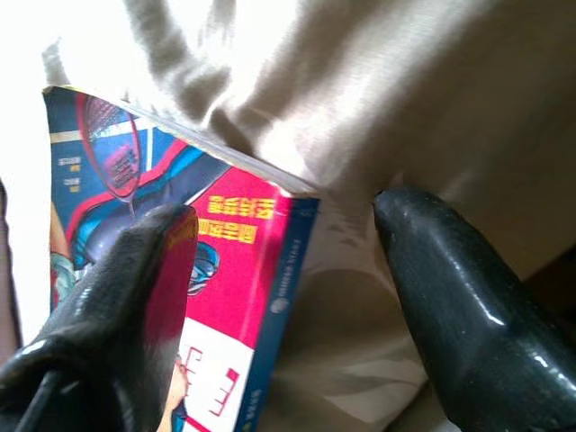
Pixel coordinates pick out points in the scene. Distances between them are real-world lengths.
<question>What's the spatial distance between the spot at (354, 216) and the spot at (263, 162)?</question>
<answer>0.03 m.</answer>
<question>How far does the spot at (172, 227) lie from the point of view of this shot?</question>
<answer>0.08 m.</answer>
<question>i need the depth for the spot at (115, 127)</question>
<answer>0.16 m.</answer>
<question>how far is it the spot at (229, 256) to the spot at (448, 91)</question>
<answer>0.08 m.</answer>
<question>Given the spot at (262, 237) and the spot at (448, 91), return the one farther from the camera.</question>
<answer>The spot at (262, 237).</answer>
